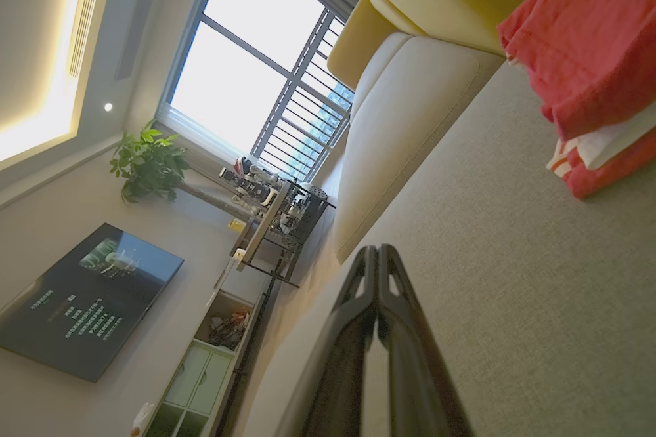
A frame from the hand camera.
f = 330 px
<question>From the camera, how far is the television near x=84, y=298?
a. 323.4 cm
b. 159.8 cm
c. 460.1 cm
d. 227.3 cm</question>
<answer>d.</answer>
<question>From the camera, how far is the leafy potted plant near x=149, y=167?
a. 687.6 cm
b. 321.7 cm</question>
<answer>b.</answer>
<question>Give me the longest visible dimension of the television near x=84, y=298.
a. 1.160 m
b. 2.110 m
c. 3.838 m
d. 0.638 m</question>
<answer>a.</answer>
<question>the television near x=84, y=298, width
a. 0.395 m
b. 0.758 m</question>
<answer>b.</answer>
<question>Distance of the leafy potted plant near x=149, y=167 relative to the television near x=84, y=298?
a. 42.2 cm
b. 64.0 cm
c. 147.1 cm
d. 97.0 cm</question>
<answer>c.</answer>
